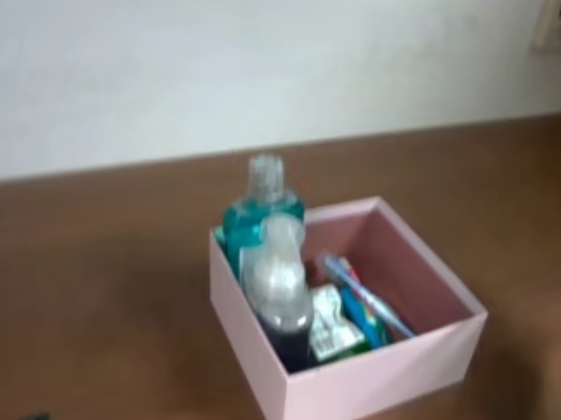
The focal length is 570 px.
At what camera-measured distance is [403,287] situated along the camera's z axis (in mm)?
590

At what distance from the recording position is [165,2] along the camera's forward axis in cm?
71.5

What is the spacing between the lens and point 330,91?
87.0cm

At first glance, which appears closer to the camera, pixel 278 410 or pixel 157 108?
pixel 278 410

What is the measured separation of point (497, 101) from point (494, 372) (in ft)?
2.051

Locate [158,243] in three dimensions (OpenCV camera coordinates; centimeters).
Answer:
(-13.9, 4.0, 67.3)

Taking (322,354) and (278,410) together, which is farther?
(322,354)

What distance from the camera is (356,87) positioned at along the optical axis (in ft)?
2.897

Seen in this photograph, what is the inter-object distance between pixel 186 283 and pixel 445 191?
1.339ft

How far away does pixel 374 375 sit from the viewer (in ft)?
1.468

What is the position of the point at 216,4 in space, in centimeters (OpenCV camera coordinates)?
(-7.8, -25.8, 73.7)

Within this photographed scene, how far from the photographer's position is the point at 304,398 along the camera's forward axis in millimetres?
426

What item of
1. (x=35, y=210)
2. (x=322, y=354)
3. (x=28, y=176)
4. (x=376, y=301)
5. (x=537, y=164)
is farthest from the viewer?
(x=537, y=164)

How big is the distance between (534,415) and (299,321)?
249 millimetres

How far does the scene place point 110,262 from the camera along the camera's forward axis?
0.642 m

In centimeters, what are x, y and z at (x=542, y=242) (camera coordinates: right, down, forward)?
(35.3, 4.3, 72.5)

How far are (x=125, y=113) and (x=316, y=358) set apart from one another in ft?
1.449

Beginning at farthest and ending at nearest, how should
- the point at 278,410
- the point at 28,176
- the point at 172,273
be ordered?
1. the point at 28,176
2. the point at 172,273
3. the point at 278,410

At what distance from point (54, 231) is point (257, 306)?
0.331 meters

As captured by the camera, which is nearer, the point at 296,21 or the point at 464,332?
the point at 464,332

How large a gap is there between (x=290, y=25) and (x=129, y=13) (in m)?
0.211

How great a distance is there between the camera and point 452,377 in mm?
509

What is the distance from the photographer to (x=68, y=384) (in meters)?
0.505
